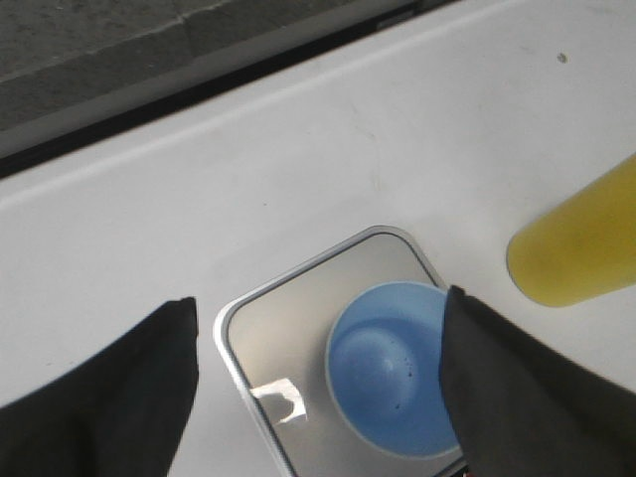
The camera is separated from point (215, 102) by 15.0 inches.
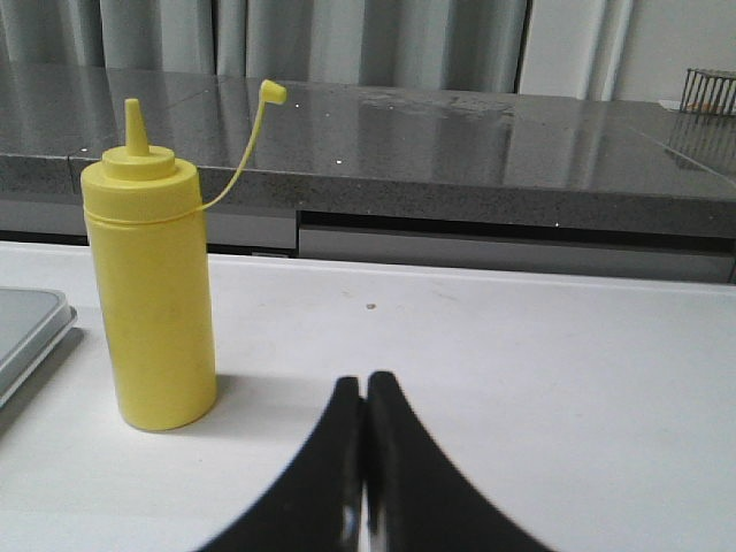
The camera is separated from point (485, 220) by 22.1 inches.
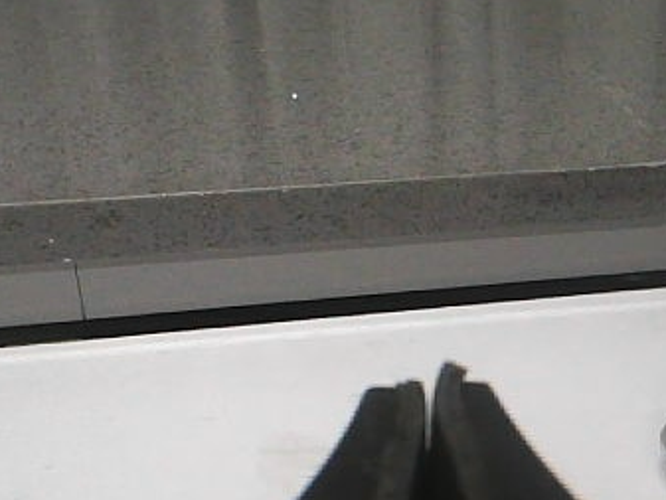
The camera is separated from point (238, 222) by 22.9 inches.
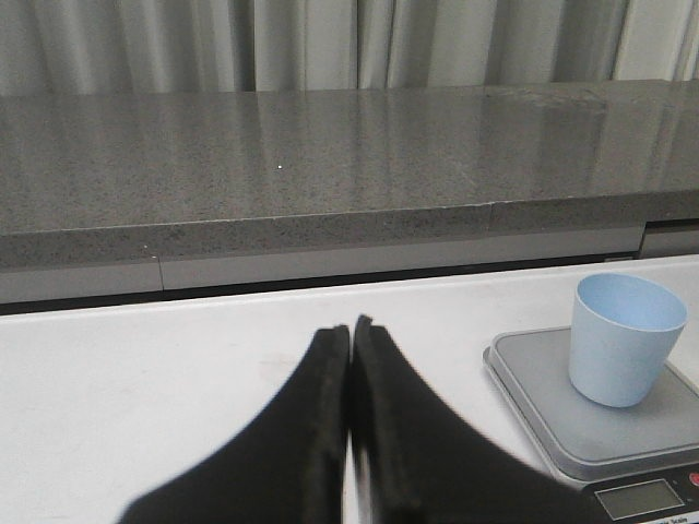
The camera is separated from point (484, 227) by 24.2 inches.
